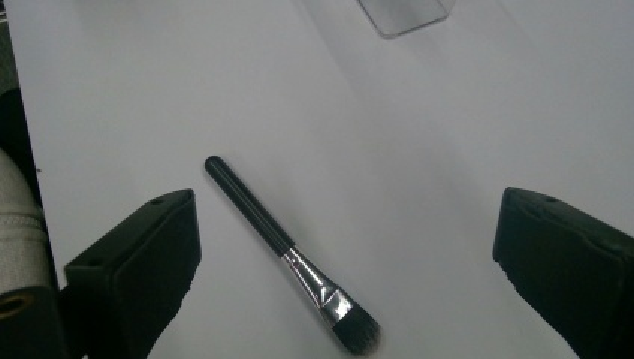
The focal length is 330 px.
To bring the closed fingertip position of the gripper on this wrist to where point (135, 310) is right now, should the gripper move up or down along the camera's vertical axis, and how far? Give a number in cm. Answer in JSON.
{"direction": "down", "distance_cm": 1.8}

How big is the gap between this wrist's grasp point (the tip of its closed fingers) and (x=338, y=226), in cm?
8.7

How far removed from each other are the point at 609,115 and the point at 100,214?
1.121 feet

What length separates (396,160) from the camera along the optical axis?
210mm

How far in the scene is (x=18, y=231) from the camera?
0.758 ft

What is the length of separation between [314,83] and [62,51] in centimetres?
18.0

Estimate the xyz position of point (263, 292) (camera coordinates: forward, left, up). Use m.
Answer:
(0.184, 0.030, -0.064)

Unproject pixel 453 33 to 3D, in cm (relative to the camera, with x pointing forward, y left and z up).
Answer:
(24.3, -10.3, 10.9)

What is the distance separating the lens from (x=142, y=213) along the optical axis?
0.075 m

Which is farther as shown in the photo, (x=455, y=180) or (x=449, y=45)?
(x=449, y=45)

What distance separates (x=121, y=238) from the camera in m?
0.064

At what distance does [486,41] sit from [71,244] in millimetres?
310

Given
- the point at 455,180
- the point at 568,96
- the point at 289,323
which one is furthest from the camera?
the point at 568,96

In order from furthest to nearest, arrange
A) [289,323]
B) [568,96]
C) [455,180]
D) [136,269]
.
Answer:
[568,96] > [455,180] > [289,323] > [136,269]

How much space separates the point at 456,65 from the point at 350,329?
193 mm

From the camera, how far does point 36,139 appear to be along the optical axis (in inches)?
8.12

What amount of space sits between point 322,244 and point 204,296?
73 millimetres

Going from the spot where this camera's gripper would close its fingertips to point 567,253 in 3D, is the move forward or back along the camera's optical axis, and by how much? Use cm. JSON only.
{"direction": "back", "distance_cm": 4.6}

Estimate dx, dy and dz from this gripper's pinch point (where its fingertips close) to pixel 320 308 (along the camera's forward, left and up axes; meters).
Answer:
(0.065, 0.007, -0.064)

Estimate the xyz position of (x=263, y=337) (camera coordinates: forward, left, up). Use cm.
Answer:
(17.7, 2.9, -8.6)

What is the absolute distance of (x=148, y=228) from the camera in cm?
6.7

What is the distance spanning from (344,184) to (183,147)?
10.6 centimetres

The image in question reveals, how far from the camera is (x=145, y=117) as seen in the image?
0.214 m

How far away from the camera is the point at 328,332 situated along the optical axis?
178 millimetres

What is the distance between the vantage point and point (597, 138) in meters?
0.220

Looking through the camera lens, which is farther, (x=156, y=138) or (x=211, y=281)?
(x=156, y=138)

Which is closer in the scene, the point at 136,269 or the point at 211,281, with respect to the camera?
the point at 136,269
